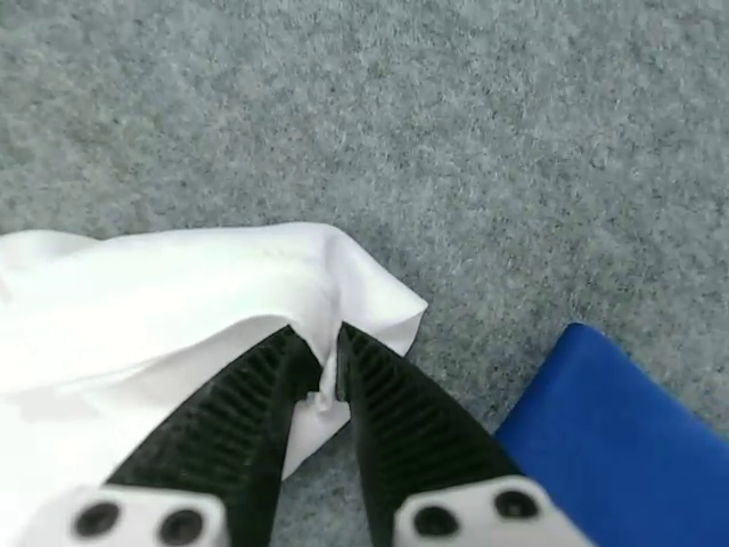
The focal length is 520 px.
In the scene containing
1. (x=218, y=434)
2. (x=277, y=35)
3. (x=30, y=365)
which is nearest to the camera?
(x=218, y=434)

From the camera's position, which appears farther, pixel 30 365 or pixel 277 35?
pixel 277 35

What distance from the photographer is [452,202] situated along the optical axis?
158 millimetres

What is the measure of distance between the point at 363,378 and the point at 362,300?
3.3 cm

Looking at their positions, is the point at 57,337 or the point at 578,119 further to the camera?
the point at 578,119

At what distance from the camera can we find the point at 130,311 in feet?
0.418

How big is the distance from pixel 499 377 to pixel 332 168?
0.262 ft

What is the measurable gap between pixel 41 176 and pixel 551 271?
0.483ft

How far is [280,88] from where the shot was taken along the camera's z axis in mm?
150

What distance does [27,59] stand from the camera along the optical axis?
0.136 meters

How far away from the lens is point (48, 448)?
0.402 ft

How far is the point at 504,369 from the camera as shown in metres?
0.156

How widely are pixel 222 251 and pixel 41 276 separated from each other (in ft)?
0.140

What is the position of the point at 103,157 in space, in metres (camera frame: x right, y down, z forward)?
(-0.068, -0.029, 0.138)

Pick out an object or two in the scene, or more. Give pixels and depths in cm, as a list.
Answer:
- white shirt [171,308]: 12.9 cm

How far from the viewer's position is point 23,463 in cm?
12.1

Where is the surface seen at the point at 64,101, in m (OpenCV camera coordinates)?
(-0.078, -0.044, 0.137)

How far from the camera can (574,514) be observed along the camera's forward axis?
0.432 ft
